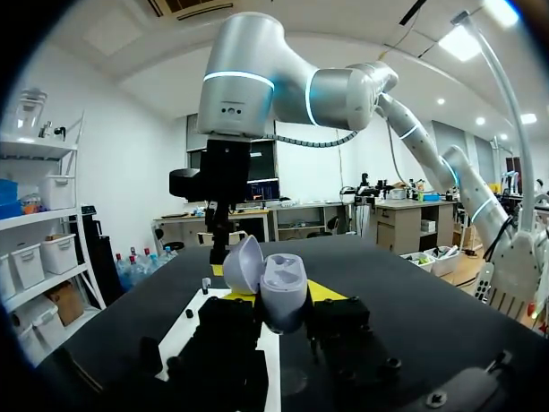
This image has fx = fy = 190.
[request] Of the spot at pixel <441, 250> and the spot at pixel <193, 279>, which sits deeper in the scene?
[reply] The spot at pixel <441, 250>
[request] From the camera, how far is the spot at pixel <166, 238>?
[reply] About 245 centimeters
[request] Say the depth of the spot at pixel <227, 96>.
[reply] About 19 centimeters
